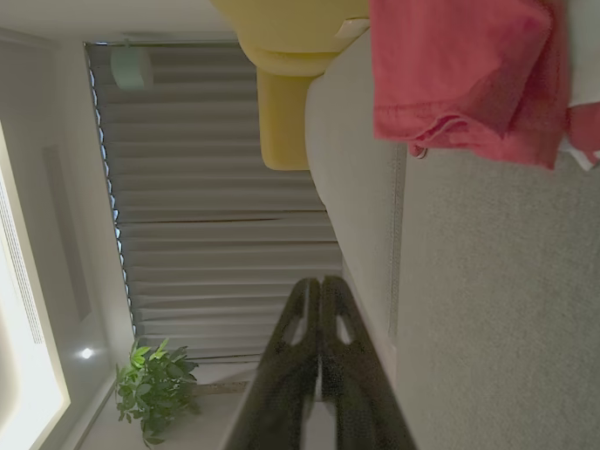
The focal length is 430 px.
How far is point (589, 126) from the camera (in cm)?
13.3
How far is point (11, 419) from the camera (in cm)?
274.9
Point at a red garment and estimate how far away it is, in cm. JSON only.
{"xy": [468, 35], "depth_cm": 15.6}
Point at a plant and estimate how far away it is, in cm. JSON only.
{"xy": [154, 379], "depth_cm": 354.4}
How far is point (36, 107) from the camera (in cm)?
325.9
